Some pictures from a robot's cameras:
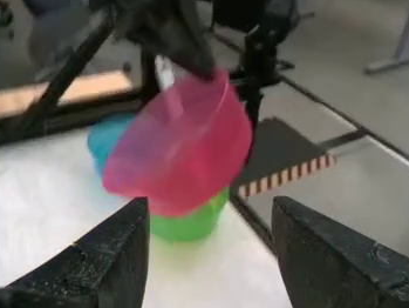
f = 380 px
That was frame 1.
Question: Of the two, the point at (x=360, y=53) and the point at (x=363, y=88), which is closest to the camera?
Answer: the point at (x=363, y=88)

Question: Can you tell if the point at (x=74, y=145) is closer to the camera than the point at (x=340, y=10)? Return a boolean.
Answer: true

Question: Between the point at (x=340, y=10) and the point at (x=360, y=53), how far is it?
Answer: ~1.24 meters

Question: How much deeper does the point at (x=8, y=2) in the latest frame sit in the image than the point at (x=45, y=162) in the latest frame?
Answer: ~2.36 meters

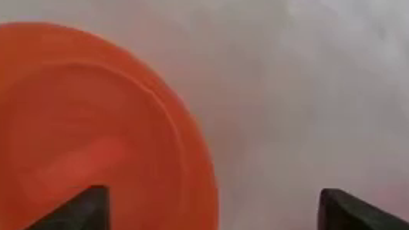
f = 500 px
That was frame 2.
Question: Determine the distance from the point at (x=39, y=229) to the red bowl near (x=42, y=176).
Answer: ~0.14 meters

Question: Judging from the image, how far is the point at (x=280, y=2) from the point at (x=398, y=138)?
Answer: ~0.07 meters

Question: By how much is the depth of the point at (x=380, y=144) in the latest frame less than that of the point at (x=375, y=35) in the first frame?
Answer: 3.84 meters

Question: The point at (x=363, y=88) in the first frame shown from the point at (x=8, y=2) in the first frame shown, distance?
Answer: ~2.93 meters

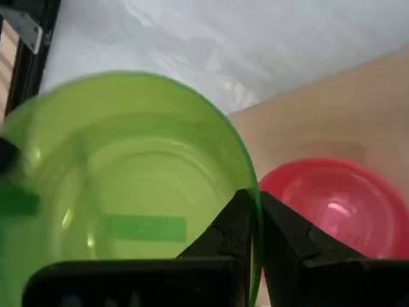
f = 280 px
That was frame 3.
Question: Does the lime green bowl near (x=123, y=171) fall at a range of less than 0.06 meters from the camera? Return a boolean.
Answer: false

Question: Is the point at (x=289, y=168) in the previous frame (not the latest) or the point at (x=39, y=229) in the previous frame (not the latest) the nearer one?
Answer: the point at (x=39, y=229) in the previous frame (not the latest)

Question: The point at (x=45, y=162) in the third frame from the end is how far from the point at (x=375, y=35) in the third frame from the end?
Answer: ~4.20 meters

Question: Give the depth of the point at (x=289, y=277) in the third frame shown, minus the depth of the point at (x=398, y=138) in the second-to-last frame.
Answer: -0.15 meters

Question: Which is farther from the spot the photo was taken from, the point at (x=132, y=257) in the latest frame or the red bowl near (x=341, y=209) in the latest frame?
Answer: the red bowl near (x=341, y=209) in the latest frame

